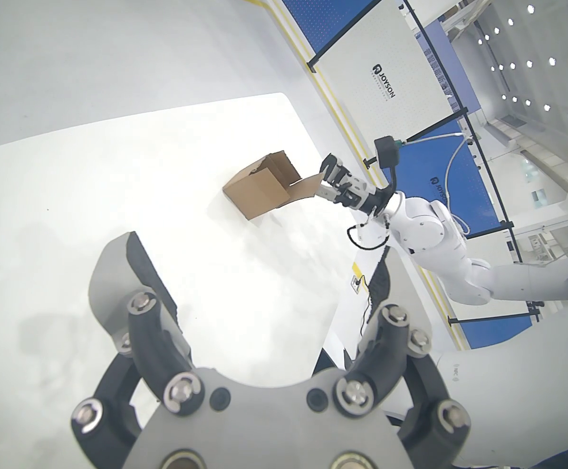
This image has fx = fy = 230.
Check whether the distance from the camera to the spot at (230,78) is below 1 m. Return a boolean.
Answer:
false
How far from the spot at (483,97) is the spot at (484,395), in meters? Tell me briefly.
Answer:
It comes to 5.54 m.
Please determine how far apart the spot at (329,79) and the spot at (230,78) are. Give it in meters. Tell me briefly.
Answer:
It comes to 1.79 m.
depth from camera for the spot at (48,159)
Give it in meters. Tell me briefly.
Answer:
Roughly 0.24 m.
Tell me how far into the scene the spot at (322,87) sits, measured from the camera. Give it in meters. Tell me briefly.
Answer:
That's 2.92 m.
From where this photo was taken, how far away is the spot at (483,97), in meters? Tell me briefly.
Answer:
The depth is 3.98 m.
